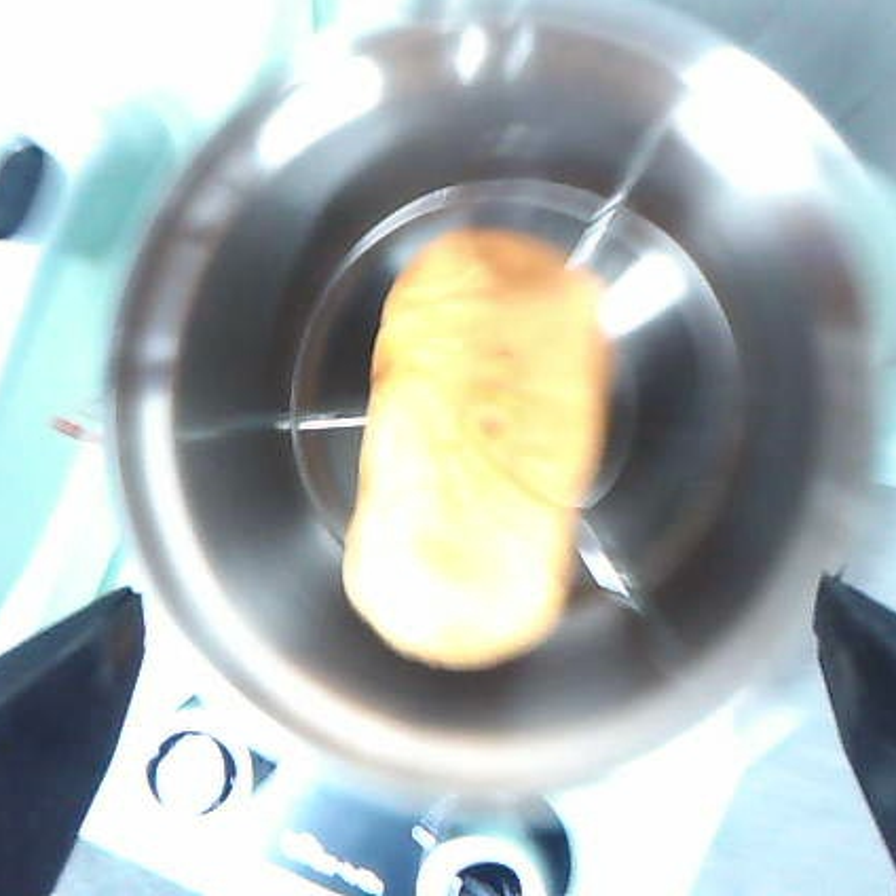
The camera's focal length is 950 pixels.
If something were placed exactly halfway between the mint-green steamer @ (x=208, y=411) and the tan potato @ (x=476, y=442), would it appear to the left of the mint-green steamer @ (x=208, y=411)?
No
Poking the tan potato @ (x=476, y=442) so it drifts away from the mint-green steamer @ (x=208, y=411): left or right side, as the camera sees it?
Left
